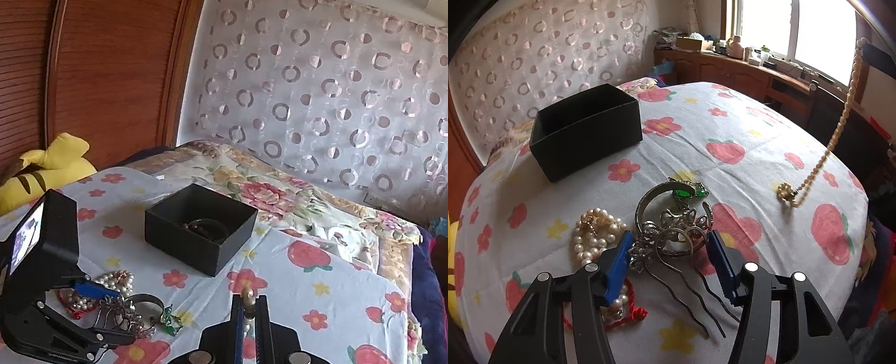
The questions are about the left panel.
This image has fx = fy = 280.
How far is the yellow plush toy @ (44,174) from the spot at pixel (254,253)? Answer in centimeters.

70.3 cm.

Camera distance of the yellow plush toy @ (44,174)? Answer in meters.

0.737 m.

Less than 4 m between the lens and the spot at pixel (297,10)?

Yep.

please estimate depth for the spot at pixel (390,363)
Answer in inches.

9.8 in.

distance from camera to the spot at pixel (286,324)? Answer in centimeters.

30.4 cm.

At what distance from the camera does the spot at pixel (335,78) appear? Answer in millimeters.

1879 mm.

